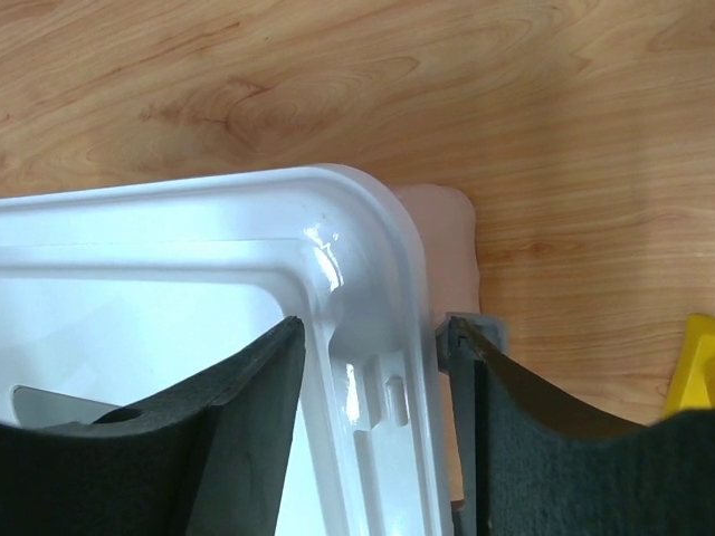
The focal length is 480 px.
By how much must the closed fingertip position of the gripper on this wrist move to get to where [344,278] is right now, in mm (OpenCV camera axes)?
(-9, -16, -9)

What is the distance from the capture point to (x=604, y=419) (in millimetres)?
69

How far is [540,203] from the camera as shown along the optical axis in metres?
0.25

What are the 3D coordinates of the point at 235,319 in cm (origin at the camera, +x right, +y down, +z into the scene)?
(-4.1, 1.8, 16.7)

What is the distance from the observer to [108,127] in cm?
40.8

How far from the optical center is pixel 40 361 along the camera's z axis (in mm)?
241

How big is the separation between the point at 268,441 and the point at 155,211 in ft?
0.33

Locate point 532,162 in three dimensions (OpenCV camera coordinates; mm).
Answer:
(93, -56, 248)

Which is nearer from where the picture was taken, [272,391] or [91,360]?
[272,391]

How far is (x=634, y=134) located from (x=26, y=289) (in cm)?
29.2

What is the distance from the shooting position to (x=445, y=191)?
0.844ft

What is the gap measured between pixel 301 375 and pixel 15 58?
0.47 m

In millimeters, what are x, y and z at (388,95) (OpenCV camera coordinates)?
(18, -101, 278)

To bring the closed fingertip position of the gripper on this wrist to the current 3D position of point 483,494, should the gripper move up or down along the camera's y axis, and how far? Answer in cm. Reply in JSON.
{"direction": "down", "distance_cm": 2.3}

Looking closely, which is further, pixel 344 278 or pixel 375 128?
pixel 375 128

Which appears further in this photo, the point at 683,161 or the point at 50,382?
the point at 50,382

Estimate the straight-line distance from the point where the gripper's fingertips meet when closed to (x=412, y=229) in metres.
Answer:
0.03

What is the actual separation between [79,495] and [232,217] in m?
0.11

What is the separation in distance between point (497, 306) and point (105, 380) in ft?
0.67

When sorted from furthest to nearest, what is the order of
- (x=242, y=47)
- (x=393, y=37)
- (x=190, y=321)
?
(x=242, y=47), (x=393, y=37), (x=190, y=321)

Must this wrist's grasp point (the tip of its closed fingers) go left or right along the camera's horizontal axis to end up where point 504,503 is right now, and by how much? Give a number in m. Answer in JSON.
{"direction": "right", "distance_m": 0.017}

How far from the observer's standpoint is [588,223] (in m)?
0.24

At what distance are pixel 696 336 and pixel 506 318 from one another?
3.81 inches

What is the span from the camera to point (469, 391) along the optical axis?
10.1cm

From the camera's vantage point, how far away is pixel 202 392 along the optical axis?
88 millimetres

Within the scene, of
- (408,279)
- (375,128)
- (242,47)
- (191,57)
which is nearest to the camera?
(408,279)

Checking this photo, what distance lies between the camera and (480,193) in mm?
267
